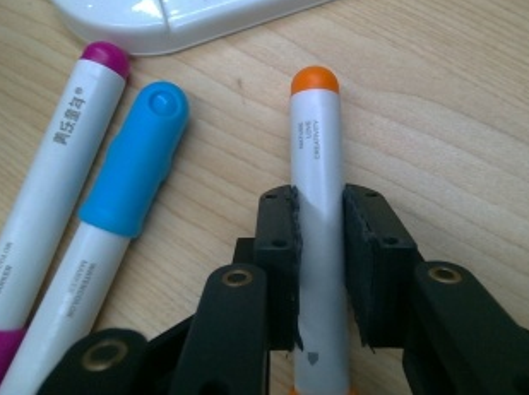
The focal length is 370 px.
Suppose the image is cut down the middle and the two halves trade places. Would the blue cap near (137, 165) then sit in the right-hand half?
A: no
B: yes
B
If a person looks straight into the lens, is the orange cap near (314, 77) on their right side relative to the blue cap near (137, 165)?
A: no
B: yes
A
